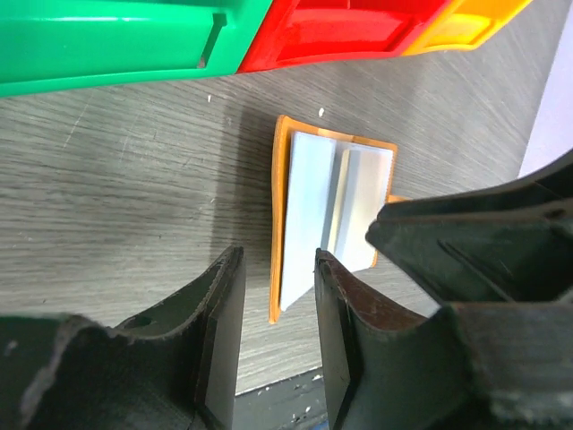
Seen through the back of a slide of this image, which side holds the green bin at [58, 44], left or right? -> right
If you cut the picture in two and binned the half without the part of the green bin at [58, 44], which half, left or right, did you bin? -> right
